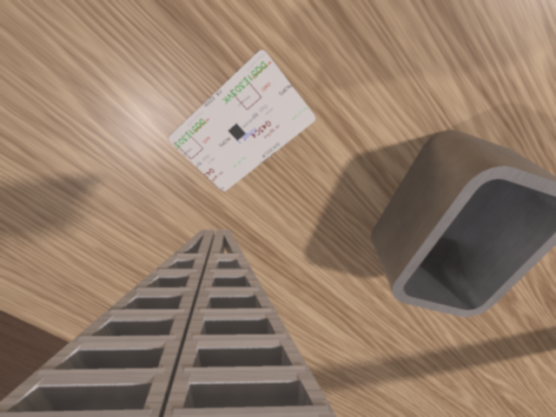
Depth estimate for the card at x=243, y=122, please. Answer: The depth is 20.5 cm.
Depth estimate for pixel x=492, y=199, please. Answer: The depth is 23.2 cm.
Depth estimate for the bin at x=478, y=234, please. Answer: The depth is 23.6 cm.
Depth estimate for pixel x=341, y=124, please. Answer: The depth is 20.7 cm.
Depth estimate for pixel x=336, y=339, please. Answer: The depth is 32.9 cm.
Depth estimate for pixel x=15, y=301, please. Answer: The depth is 29.9 cm.
